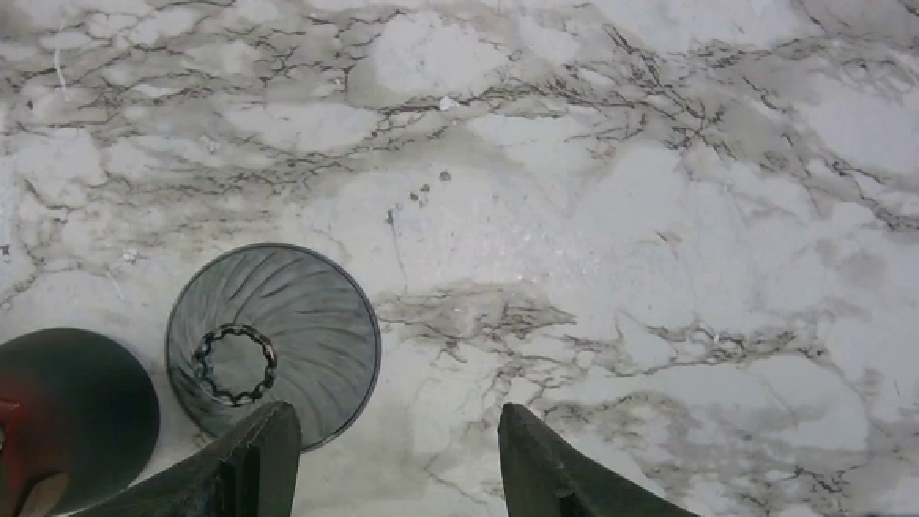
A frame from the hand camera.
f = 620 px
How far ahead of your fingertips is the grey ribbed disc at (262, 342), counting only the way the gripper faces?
roughly 7.2 cm
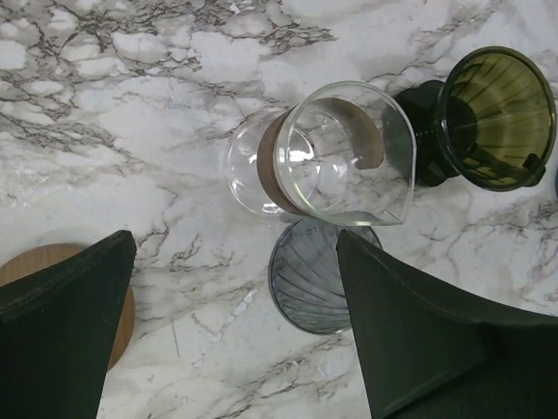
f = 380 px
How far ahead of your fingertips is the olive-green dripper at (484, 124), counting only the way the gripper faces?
roughly 17.2 cm
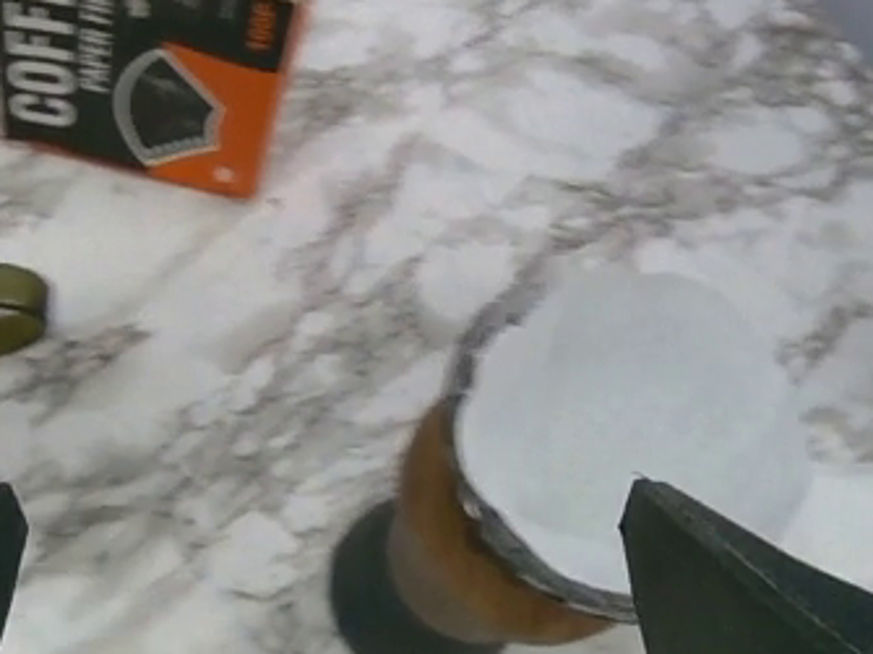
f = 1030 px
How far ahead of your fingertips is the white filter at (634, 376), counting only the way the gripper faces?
roughly 10.9 cm
